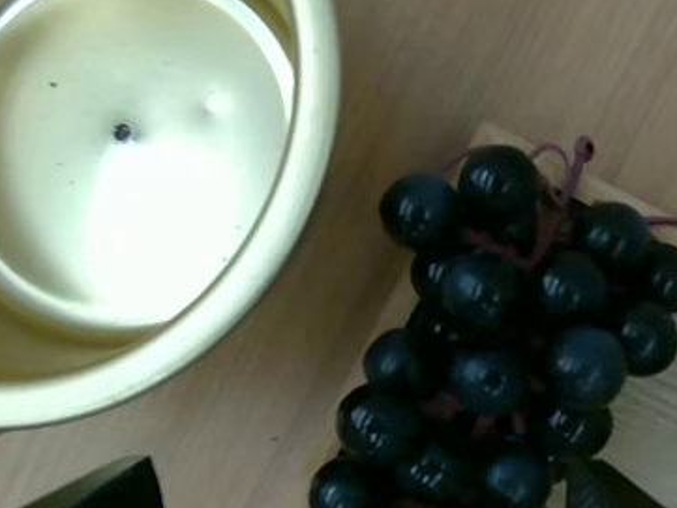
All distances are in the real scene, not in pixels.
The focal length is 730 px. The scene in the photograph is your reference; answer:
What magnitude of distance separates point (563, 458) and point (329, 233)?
0.348ft

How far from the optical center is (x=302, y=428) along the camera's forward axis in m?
0.240

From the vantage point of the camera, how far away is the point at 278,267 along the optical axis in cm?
17.3

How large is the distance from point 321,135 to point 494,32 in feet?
0.321

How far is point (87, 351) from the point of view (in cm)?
23.4

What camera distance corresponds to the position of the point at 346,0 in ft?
0.817

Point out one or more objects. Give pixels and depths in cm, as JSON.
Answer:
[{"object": "pot", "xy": [312, 79], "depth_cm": 17.3}, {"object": "grapes", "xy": [497, 377], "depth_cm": 17.5}]

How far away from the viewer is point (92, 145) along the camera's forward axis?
10.19 inches

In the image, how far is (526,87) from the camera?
0.235 metres

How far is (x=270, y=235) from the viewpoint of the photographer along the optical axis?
0.563ft

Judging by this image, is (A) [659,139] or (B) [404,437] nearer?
(B) [404,437]

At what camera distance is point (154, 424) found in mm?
250

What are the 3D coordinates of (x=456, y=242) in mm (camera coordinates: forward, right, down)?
(189, 31, -3)

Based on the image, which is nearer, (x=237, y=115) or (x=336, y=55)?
(x=336, y=55)

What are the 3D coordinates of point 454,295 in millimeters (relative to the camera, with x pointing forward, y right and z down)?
(178, 29, 10)

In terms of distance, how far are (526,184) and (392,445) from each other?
7.3 centimetres

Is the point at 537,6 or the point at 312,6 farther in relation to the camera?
the point at 537,6

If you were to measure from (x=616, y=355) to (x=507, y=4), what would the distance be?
130mm
